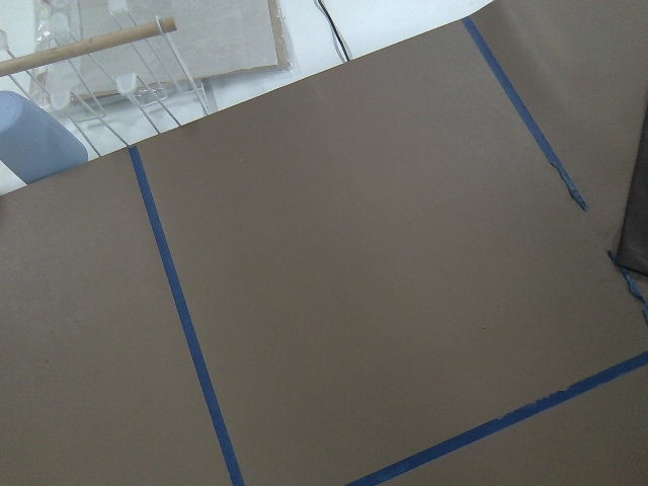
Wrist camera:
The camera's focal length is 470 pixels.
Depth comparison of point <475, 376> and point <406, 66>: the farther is point <406, 66>.
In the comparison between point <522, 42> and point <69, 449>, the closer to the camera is point <69, 449>.
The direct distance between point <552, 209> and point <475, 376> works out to 18.4 cm.
